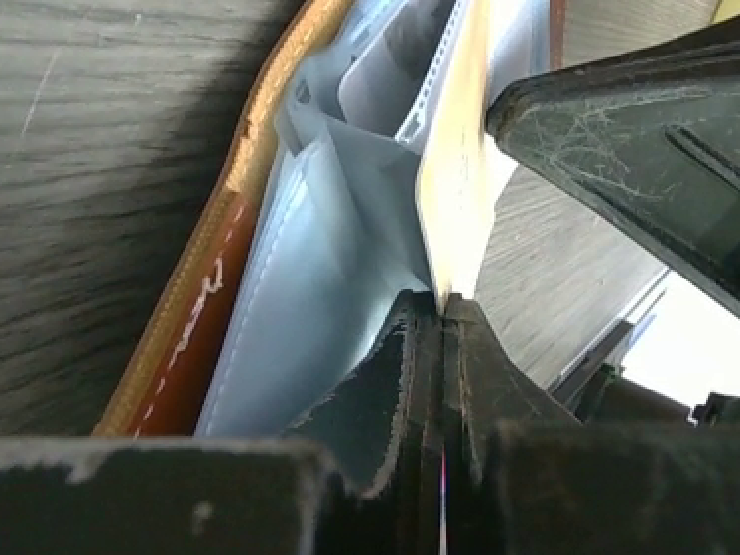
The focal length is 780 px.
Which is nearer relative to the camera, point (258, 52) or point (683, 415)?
point (258, 52)

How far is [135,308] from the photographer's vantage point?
0.111 meters

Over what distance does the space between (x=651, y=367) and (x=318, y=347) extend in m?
0.696

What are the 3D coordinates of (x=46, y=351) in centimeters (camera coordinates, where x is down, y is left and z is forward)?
(0.9, 3.9, 10.0)

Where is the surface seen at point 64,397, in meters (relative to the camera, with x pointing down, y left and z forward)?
(0.015, 0.039, 0.106)

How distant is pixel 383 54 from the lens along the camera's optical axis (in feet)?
0.405

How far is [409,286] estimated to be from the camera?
5.53 inches

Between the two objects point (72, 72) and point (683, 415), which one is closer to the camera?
point (72, 72)

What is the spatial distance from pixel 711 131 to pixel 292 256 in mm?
97

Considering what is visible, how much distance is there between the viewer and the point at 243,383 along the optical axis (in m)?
0.119

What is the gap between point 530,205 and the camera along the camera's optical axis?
250 millimetres

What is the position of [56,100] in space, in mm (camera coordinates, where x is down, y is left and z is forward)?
(-19, 33, 86)

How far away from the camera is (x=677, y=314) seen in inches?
29.02

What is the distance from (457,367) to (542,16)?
102 millimetres

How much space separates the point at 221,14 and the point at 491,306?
0.173m

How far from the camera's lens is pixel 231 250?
114 millimetres

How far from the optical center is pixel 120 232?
0.102 m

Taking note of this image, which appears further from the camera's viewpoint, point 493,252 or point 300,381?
point 493,252

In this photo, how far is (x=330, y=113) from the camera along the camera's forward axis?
0.383 ft

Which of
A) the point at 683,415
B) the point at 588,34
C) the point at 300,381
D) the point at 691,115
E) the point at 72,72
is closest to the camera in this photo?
the point at 72,72

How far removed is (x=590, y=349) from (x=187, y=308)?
1.315 feet

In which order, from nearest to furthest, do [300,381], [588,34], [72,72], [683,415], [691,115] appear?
[72,72] < [300,381] < [691,115] < [588,34] < [683,415]
